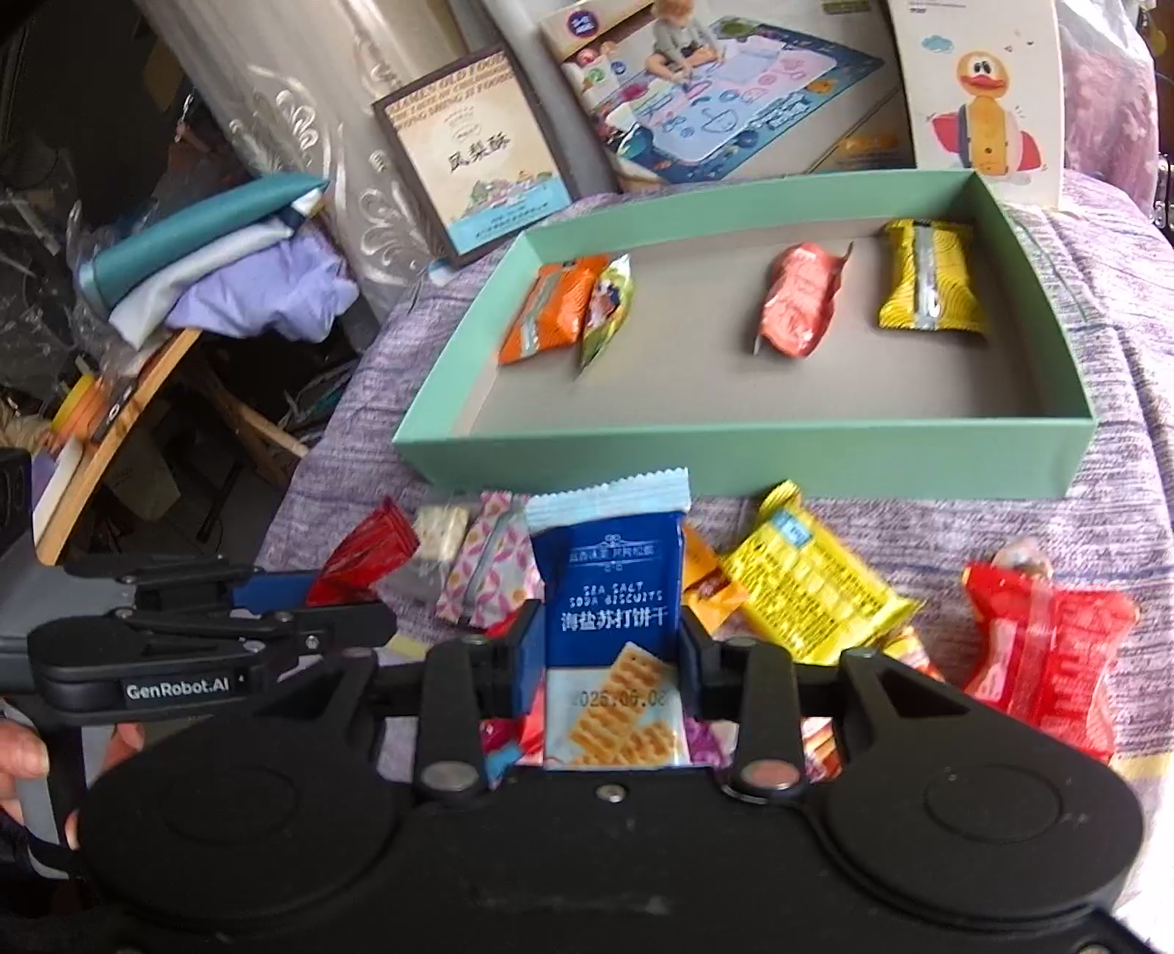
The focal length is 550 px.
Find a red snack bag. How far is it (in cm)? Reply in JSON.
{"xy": [381, 544], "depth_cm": 20.6}
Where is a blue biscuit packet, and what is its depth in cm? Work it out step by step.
Pixel: (609, 544)
Edge pixels: (544, 581), (681, 563)
Apparent size = sqrt((681 - 544)^2 + (581 - 563)^2) = 138 px
Physical size ≈ 3.5 cm
Depth = focal length * physical size / apparent size = 550 * 3.5 / 138 = 13.9 cm
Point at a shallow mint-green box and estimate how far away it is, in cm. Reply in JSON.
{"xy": [748, 435], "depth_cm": 23.0}
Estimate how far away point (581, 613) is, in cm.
13.0
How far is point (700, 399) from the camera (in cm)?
32.2
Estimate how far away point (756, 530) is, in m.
0.239
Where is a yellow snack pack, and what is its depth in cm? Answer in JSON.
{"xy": [817, 601], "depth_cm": 21.1}
